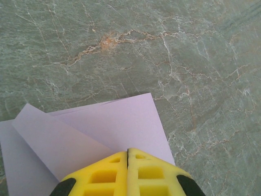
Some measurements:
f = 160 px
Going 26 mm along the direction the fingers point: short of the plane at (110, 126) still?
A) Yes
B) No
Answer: B)
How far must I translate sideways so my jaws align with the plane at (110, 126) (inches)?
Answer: left by 0.5 in
